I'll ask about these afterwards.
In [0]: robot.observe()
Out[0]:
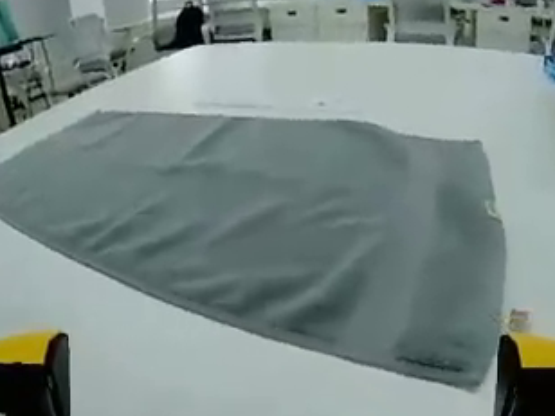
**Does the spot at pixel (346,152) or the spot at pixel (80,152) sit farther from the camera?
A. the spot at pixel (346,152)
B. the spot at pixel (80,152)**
B.

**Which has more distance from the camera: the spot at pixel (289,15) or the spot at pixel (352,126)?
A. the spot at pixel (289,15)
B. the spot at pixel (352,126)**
A.

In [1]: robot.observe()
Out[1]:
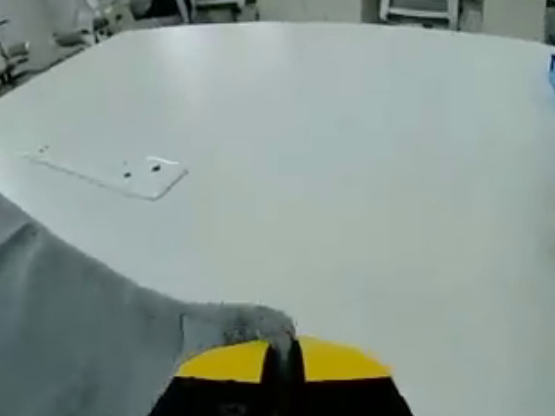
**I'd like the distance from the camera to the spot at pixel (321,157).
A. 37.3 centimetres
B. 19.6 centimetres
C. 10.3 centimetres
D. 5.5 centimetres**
A.

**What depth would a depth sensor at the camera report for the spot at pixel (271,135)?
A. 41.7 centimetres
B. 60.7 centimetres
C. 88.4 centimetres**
A.

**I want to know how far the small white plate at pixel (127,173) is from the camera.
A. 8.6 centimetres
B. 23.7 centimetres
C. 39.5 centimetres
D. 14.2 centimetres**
C.

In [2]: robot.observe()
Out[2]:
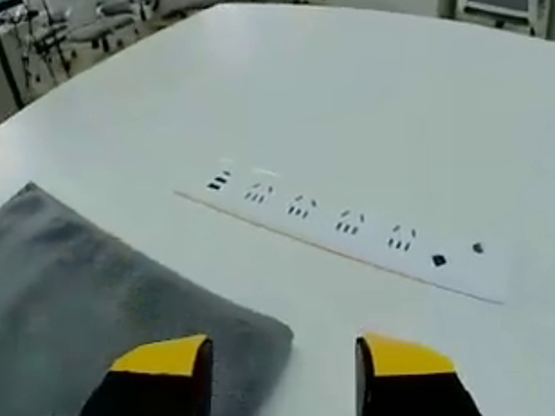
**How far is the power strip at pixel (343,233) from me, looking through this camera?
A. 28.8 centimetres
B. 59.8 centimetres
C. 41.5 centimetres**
A.

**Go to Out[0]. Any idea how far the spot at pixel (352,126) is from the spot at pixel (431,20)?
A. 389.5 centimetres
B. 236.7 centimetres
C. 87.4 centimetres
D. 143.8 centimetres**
B.

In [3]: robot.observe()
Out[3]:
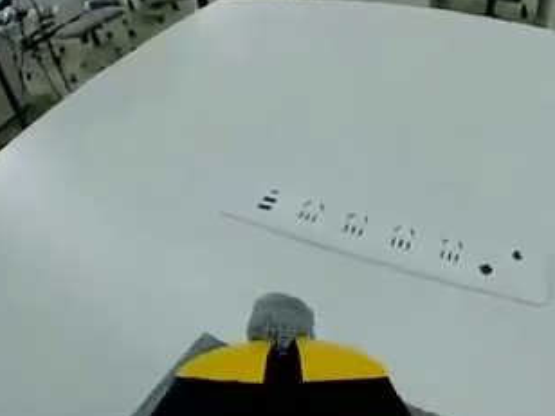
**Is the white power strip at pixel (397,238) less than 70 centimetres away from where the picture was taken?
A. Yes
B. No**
A.

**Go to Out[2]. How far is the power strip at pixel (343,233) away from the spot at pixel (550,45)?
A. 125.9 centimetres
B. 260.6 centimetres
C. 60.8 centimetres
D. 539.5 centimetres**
C.

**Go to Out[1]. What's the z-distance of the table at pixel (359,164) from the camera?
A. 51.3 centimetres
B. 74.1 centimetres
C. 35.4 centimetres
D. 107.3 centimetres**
C.

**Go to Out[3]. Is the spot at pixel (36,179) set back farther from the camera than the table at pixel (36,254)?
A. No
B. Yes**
B.

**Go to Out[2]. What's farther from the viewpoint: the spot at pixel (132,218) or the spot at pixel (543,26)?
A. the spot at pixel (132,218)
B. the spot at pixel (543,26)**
B.

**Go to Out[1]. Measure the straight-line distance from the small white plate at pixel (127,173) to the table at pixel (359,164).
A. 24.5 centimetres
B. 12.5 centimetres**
A.

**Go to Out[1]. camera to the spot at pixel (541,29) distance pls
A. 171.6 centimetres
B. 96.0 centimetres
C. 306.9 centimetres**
A.

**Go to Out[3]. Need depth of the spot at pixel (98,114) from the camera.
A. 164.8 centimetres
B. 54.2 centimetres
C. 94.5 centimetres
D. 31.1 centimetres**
B.

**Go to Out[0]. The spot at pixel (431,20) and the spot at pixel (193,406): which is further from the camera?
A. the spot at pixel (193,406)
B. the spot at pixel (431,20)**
B.

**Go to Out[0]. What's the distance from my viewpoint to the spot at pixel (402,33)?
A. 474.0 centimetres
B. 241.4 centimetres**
B.

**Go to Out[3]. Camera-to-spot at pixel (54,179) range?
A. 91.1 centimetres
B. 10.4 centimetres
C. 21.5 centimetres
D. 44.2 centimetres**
D.

